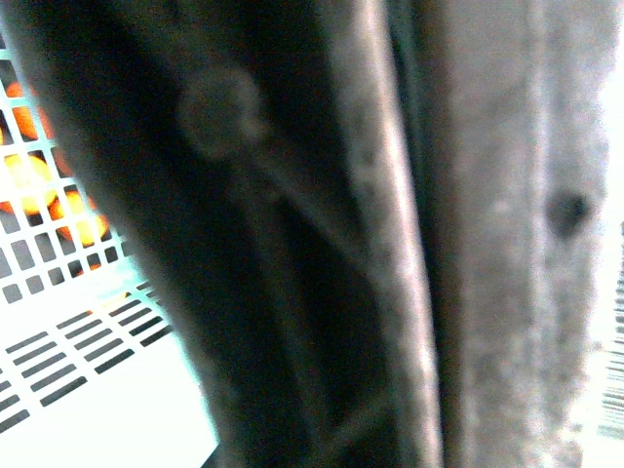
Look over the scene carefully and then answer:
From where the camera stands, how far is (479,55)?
66mm
